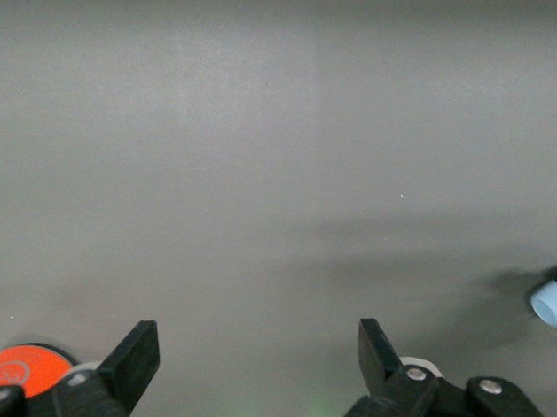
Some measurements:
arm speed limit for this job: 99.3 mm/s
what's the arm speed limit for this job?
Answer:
the arm speed limit is 99.3 mm/s.
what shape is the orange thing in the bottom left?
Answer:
round, like a disc
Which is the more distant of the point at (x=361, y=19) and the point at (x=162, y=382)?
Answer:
point at (x=162, y=382)
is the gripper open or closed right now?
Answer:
the gripper is open, with a wide gap between its fingers.
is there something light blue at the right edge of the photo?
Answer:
yes, a light blue object is partly in view there.
